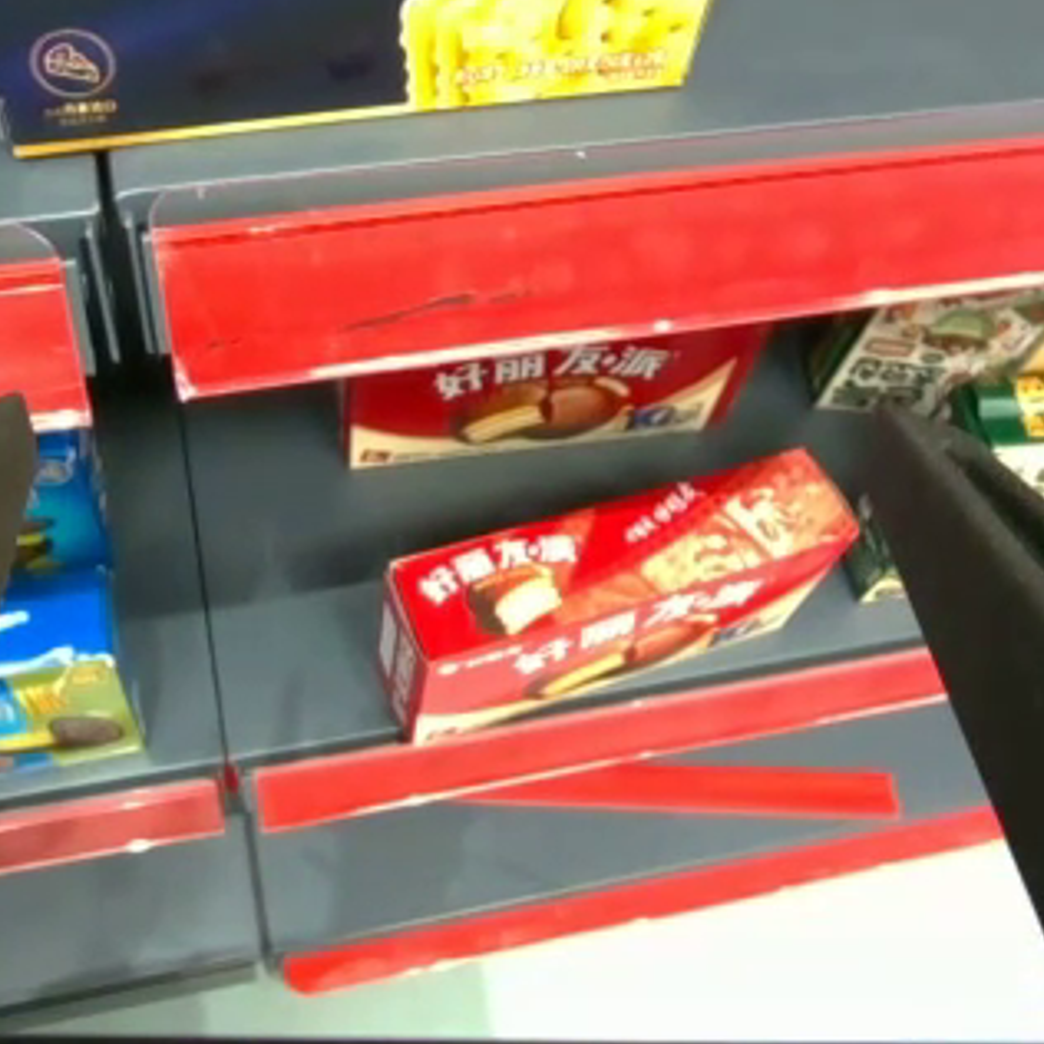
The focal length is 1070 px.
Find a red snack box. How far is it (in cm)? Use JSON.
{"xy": [563, 602], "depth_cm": 51.1}
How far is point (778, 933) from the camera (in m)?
1.017
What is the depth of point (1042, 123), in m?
0.263
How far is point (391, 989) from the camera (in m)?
0.979
